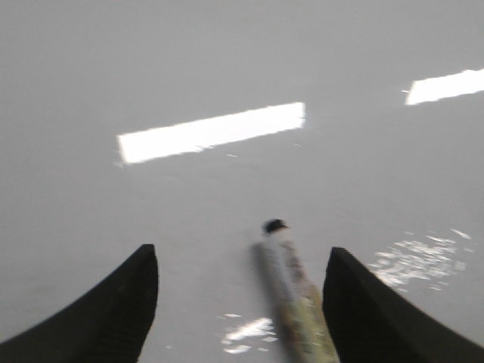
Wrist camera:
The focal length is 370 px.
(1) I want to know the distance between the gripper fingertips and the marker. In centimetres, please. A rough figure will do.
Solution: 11
